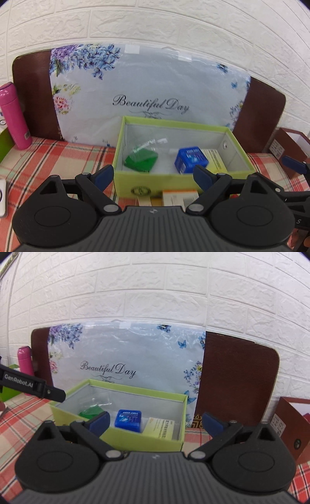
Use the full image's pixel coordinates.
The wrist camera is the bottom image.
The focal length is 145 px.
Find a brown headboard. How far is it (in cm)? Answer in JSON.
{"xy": [238, 378], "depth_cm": 29.8}
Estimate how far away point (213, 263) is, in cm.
24.6
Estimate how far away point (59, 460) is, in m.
0.04
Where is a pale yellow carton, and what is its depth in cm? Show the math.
Pixel: (161, 428)
Edges: (145, 426), (173, 430)
Size in the image = sqrt((173 - 145)^2 + (430 - 426)^2) = 28 px
True size ≈ 6.5 cm
Distance = focal length * true size / size in the image = 145 * 6.5 / 28 = 33.7 cm
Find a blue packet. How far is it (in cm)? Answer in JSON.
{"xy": [128, 418], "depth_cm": 28.6}
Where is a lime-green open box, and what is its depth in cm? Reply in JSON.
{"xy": [135, 441], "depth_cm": 20.4}
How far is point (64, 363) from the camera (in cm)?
38.6
